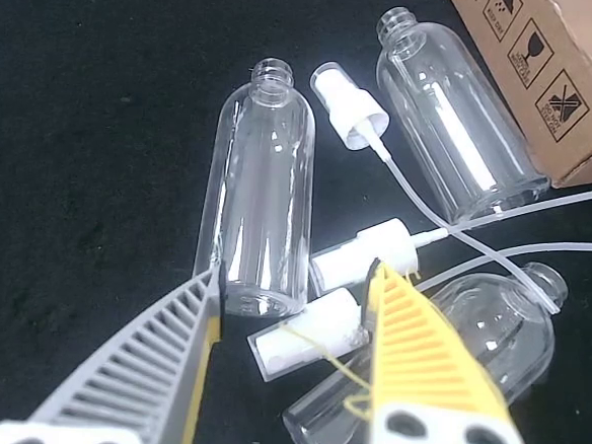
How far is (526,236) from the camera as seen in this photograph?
0.711ft

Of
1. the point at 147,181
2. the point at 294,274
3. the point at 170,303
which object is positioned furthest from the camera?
the point at 147,181

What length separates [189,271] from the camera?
196mm

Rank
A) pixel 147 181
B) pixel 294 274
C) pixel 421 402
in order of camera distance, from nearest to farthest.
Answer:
pixel 421 402, pixel 294 274, pixel 147 181

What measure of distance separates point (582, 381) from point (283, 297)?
125 mm

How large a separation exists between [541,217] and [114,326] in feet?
0.647

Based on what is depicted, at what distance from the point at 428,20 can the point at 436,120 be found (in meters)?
0.100

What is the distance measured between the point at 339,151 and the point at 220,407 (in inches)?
5.12

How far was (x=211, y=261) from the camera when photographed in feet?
0.571

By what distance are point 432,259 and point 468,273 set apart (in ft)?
0.053

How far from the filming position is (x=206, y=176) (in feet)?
0.715

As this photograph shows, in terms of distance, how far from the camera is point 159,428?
79 mm

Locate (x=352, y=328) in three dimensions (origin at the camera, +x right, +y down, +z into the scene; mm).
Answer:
(21, 40, 176)

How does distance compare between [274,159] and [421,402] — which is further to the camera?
[274,159]

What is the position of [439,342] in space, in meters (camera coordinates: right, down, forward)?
(0.031, 0.026, 0.102)

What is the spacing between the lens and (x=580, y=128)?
0.204 m

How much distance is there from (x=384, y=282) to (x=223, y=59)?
17.8 centimetres

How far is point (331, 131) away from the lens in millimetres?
238

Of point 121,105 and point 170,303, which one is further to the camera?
point 121,105

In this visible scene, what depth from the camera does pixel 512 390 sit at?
161 millimetres

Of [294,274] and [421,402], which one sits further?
[294,274]

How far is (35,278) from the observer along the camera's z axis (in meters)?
0.191

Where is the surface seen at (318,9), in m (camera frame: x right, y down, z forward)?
(0.014, -0.128, 0.278)
